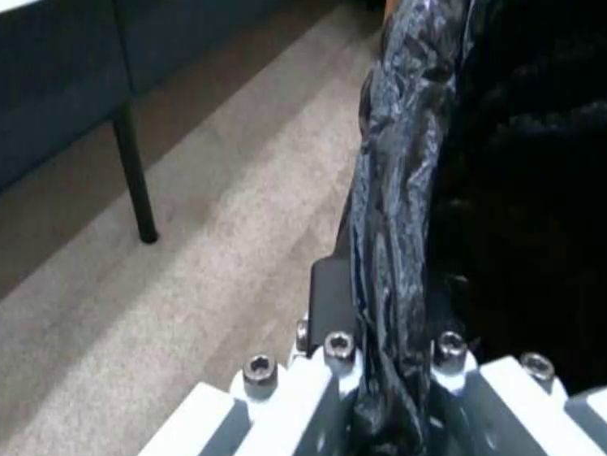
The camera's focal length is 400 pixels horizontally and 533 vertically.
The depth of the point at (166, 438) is 7.3 centimeters.
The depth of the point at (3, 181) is 41.3 centimeters.
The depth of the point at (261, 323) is 57.7 centimeters.
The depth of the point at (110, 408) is 49.4 centimeters.
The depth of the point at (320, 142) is 84.6 centimeters.
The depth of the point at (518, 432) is 6.8 centimeters.
